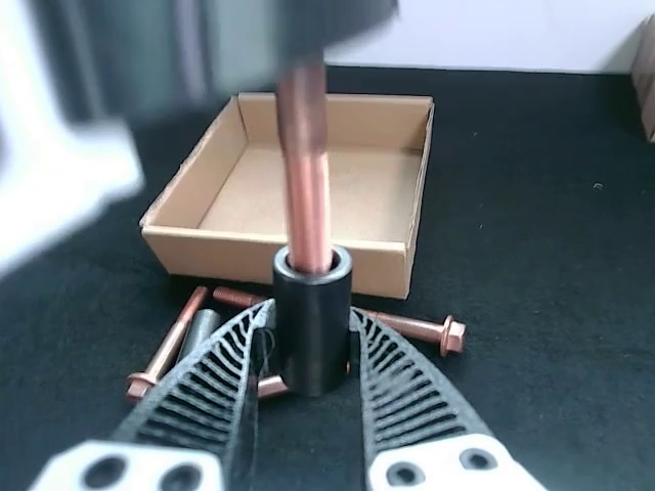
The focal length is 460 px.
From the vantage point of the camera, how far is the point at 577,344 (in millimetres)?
241

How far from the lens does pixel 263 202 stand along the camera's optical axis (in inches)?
13.42

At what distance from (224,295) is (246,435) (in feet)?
0.614

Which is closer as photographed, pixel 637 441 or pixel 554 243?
pixel 637 441

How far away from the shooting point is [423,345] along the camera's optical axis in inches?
9.82

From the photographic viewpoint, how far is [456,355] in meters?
0.245

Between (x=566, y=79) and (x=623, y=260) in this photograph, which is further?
(x=566, y=79)

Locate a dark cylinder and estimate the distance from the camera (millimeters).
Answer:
[200,329], 246 millimeters

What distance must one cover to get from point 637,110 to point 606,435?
0.290m

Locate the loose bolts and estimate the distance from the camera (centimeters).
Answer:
(408, 327), 24.6 centimeters

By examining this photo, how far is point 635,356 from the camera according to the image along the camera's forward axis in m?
0.231

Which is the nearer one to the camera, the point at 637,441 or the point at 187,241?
the point at 637,441

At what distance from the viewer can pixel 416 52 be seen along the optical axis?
46.2cm

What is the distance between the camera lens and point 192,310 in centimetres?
26.3

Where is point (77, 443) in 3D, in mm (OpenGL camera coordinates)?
(-122, -102, -232)

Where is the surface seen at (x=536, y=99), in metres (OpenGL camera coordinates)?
(0.188, 0.123, -0.411)

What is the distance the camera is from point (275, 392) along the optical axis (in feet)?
0.774

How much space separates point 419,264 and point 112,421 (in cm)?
19.4

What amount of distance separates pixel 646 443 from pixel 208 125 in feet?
1.296
